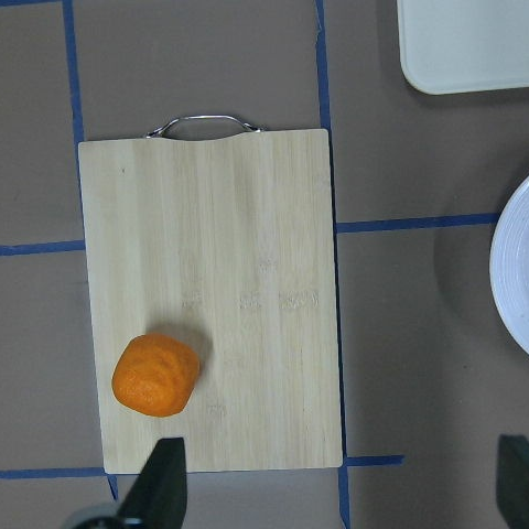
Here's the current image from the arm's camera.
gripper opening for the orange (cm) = 6.9
